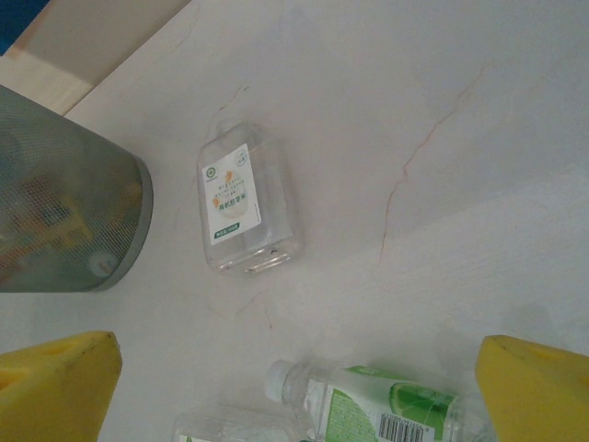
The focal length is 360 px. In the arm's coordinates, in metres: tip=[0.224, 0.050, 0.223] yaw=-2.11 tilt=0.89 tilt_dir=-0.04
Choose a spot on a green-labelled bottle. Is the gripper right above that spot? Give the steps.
Green-labelled bottle: at (386, 405)
Spot straight below the gripper: (440, 334)
Offset right in the picture ~ -0.027 m
Offset up in the picture ~ -0.043 m
Picture right, in the arm's axes = (cos(yaw), sin(yaw)) = (cos(-2.11), sin(-2.11)) = (-0.513, -0.858)
Picture up, in the arm's axes = (-sin(yaw), cos(yaw)) = (0.858, -0.513)
Move = offset right * picture right + offset up * picture up = -0.027 * (-0.513, -0.858) + (-0.043) * (0.858, -0.513) = (-0.023, 0.045) m
Target = tip + move = (0.224, 0.050) + (-0.023, 0.045) = (0.201, 0.095) m
Length of the move = sqrt((-0.023)**2 + 0.045**2) = 0.051 m
Lined up (within 0.02 m)? 0.051 >= 0.02, so no
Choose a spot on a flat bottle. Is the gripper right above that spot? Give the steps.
Flat bottle: at (244, 210)
Spot straight below the gripper: (440, 334)
Offset right in the picture ~ -0.149 m
Offset up in the picture ~ 0.108 m
Picture right, in the arm's axes = (cos(yaw), sin(yaw)) = (cos(-2.11), sin(-2.11)) = (-0.513, -0.858)
Picture up, in the arm's axes = (-sin(yaw), cos(yaw)) = (0.858, -0.513)
Move = offset right * picture right + offset up * picture up = -0.149 * (-0.513, -0.858) + 0.108 * (0.858, -0.513) = (0.169, 0.072) m
Target = tip + move = (0.224, 0.050) + (0.169, 0.072) = (0.393, 0.122) m
Length of the move = sqrt(0.169**2 + 0.072**2) = 0.184 m
Lined up (within 0.02 m)? 0.184 >= 0.02, so no
